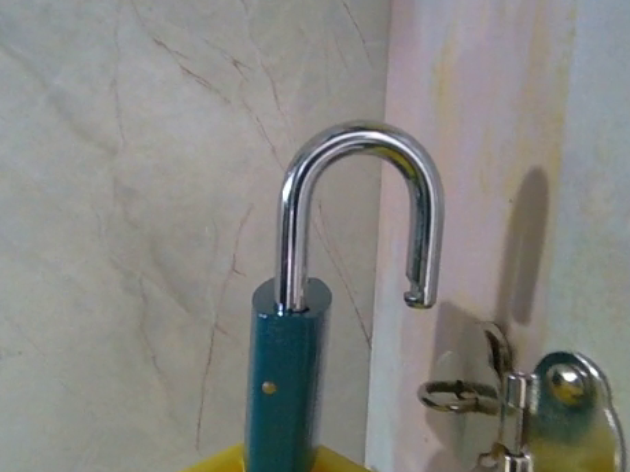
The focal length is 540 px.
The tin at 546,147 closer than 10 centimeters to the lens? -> Yes
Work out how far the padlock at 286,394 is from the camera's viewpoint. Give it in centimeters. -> 7 centimeters
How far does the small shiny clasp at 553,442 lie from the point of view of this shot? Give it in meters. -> 0.07 meters
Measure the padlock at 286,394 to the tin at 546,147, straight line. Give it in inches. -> 2 inches
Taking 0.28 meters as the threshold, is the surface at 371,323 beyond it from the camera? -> No
